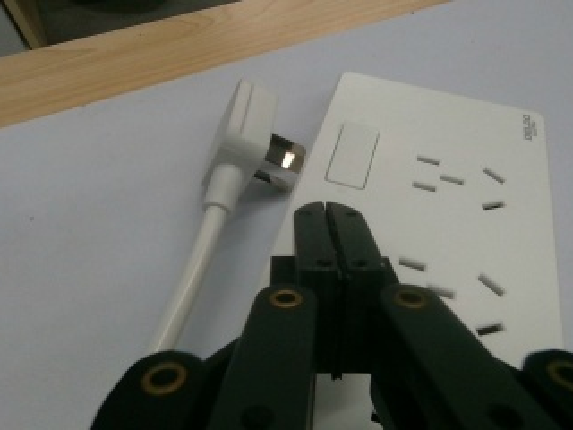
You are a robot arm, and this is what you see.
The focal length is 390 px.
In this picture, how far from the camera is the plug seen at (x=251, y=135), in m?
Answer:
0.134 m
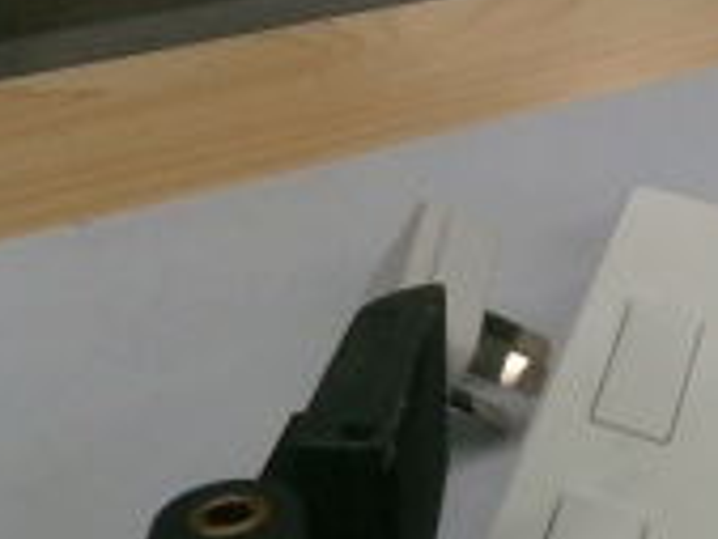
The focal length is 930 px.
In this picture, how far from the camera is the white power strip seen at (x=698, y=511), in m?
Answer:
0.135 m
